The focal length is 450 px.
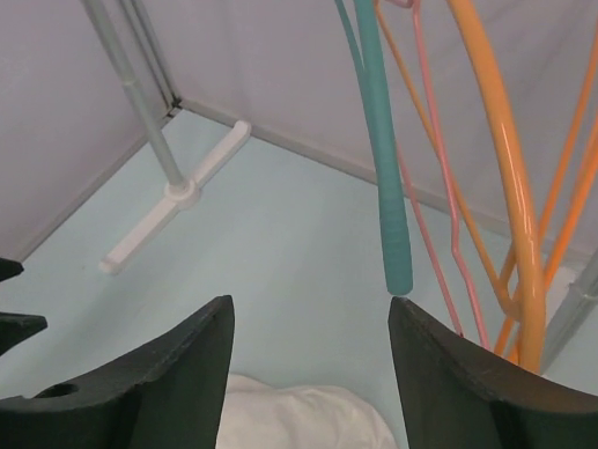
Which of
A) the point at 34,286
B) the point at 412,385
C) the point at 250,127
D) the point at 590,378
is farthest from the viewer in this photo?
the point at 250,127

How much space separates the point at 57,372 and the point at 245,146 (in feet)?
1.609

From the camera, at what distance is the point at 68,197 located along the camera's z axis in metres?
0.892

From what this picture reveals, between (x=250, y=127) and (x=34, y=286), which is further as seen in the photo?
(x=250, y=127)

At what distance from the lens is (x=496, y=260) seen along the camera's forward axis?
2.187 ft

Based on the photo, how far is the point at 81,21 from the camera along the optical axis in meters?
0.784

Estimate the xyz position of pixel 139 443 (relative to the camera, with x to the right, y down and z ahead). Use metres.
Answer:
(-0.025, 0.034, 0.069)

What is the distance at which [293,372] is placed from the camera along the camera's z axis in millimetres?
607

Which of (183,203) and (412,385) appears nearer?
(412,385)

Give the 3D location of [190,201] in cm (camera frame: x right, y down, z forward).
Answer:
(-18.7, -3.8, 78.9)

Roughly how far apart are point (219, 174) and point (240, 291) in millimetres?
248

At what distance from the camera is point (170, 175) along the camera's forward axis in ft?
2.474

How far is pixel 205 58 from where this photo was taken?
0.845 m

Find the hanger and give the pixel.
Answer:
[455, 198]

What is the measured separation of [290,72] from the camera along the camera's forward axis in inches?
29.19

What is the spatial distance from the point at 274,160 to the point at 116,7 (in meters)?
0.385

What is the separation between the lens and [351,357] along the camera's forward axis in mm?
609

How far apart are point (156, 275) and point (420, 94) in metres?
0.483
